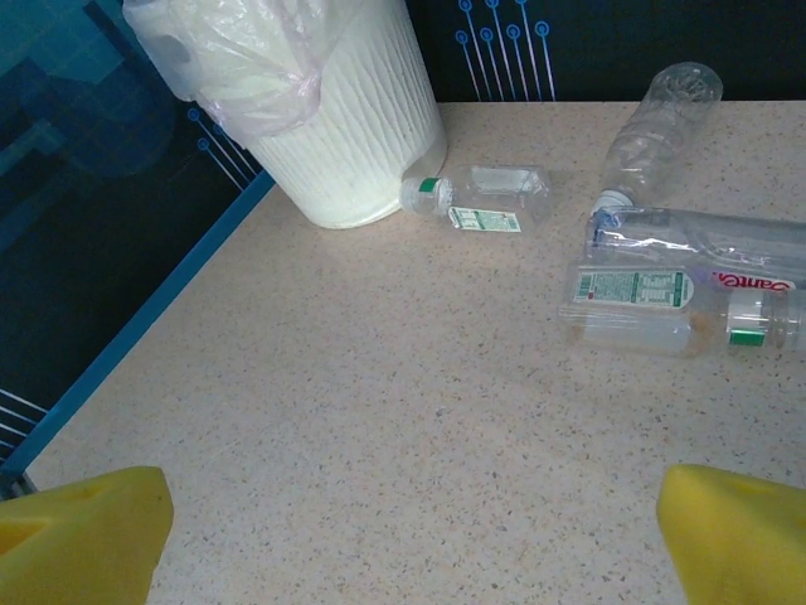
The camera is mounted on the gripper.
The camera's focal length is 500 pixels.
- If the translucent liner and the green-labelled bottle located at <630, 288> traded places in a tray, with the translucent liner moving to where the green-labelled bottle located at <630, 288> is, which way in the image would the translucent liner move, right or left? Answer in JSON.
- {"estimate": "right"}
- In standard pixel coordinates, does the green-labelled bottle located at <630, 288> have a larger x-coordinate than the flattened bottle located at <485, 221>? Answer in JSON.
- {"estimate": "yes"}
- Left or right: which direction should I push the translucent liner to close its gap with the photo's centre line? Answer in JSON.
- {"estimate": "right"}
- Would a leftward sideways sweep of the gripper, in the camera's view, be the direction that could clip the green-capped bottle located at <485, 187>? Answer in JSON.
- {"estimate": "no"}
